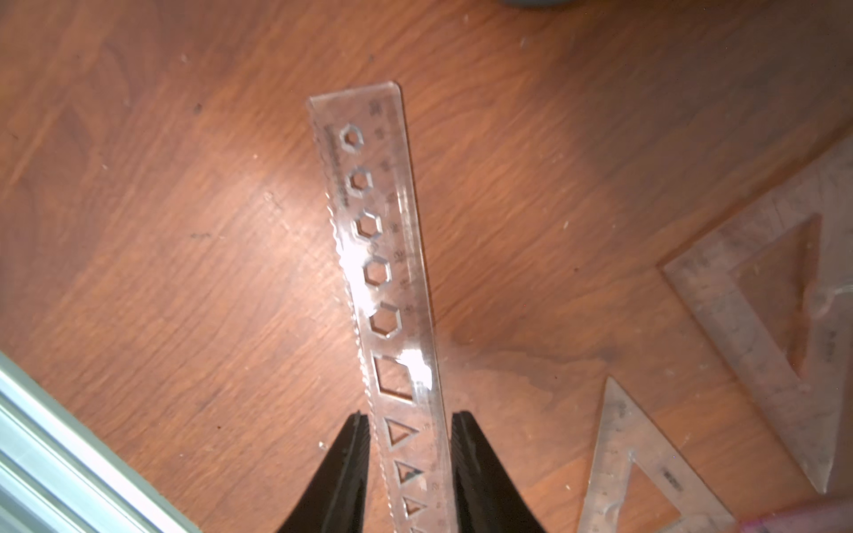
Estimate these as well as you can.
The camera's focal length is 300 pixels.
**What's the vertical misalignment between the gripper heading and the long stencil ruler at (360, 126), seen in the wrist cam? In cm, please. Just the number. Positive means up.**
+8.1

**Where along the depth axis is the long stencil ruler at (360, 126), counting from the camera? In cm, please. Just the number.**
10.1

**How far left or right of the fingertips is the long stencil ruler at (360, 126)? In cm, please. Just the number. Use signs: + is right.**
-2.0

